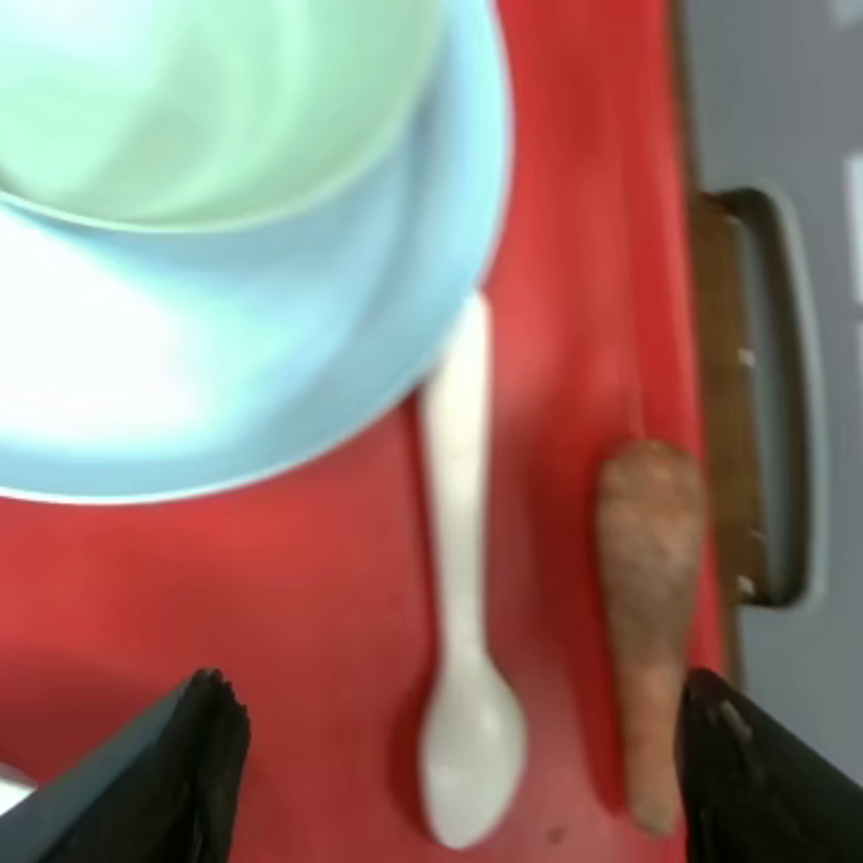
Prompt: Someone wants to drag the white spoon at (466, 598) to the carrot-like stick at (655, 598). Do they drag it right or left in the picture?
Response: right

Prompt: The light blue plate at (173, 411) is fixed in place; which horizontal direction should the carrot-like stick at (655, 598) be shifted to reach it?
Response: left

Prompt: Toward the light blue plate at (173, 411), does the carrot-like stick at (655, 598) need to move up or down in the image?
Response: up

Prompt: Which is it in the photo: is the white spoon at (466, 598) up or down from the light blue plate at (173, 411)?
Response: down

